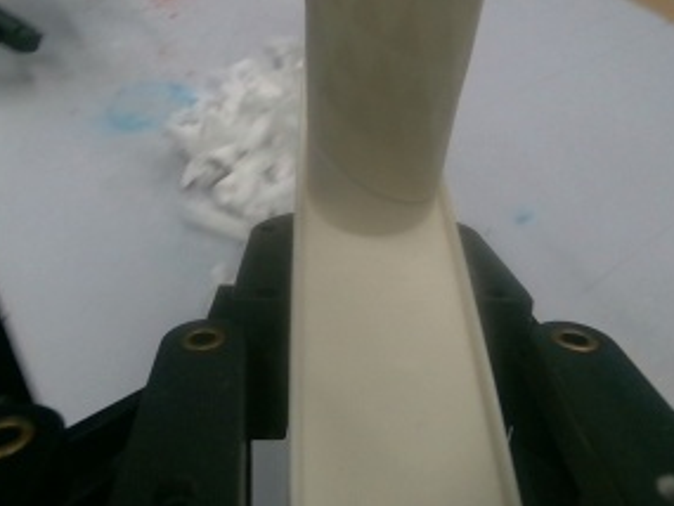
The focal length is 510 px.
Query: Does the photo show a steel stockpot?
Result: No.
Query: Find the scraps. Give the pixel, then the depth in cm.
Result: (237, 150), 26.9 cm
